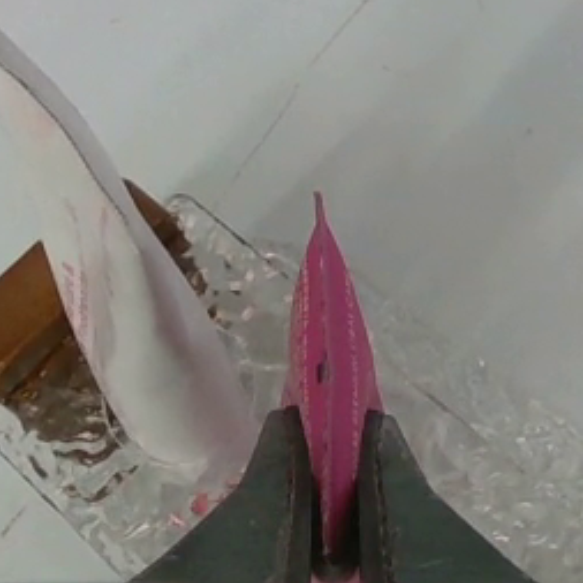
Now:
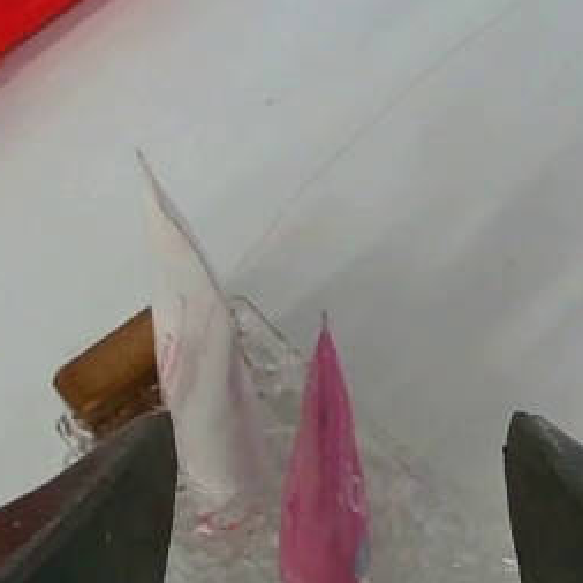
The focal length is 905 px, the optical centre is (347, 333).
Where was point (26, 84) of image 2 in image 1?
out of view
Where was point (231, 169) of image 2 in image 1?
[230, 32]
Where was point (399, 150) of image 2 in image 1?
out of view
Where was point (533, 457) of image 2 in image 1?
on the gripper
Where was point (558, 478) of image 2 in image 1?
on the gripper
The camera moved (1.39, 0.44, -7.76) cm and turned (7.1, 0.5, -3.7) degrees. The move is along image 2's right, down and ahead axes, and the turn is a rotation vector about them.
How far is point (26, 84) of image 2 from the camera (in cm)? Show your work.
Same point in image 1: out of view, so can't triangulate
Estimated depth ≈ 45.1 cm
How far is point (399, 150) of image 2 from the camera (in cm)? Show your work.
Same point in image 1: out of view, so can't triangulate
Estimated depth ≈ 42.9 cm
